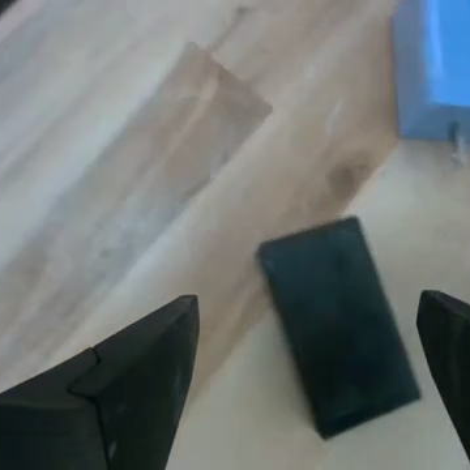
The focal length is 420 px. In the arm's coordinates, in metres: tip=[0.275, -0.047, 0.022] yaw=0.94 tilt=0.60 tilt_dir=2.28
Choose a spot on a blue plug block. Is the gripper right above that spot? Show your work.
Blue plug block: pixel (469, 46)
Where the gripper would land: (298, 317)
Gap right in the picture ≈ 0.056 m
Gap up in the picture ≈ 0.089 m
Picture right, in the arm's axes = (cos(yaw), sin(yaw)) = (cos(0.94), sin(0.94)) = (0.590, 0.808)
Picture up, in the arm's axes = (-sin(yaw), cos(yaw)) = (-0.808, 0.590)
Move = gap right × picture right + gap up × picture up = 0.056 × (0.590, 0.808) + 0.089 × (-0.808, 0.590) = (-0.039, 0.098) m
Goal = tip + move = (0.275, -0.047) + (-0.039, 0.098) = (0.236, 0.051) m
Distance to move = √((-0.039)² + 0.098²) = 0.105 m
Lined up (within 0.02 m)? 0.105 ≥ 0.02, so no
